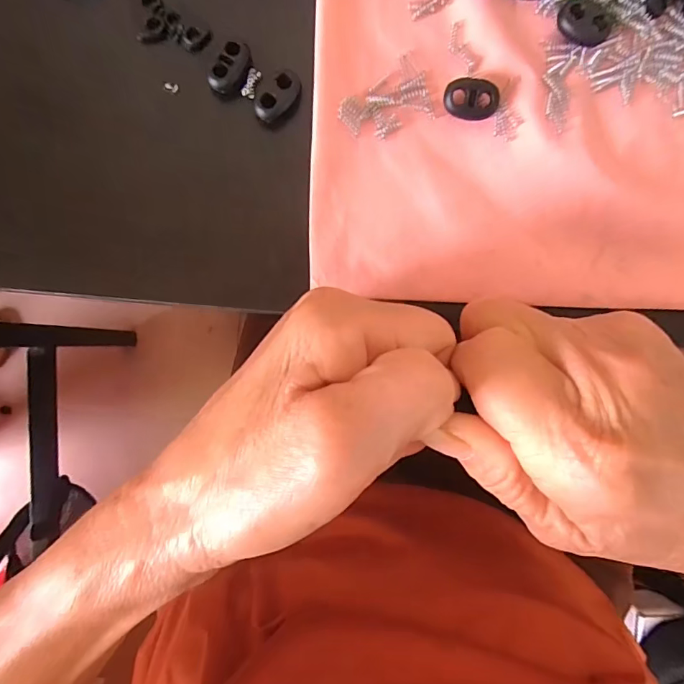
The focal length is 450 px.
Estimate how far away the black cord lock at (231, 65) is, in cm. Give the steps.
Opposite edges: (244, 43), (216, 94)
Actual size ≈ 2.3 cm
Apparent size = √((244 − 216)² + (94 − 43)²) = 58 px
Depth = focal length × actual size / apparent size = 450 × 2.3 / 58 = 17.8 cm
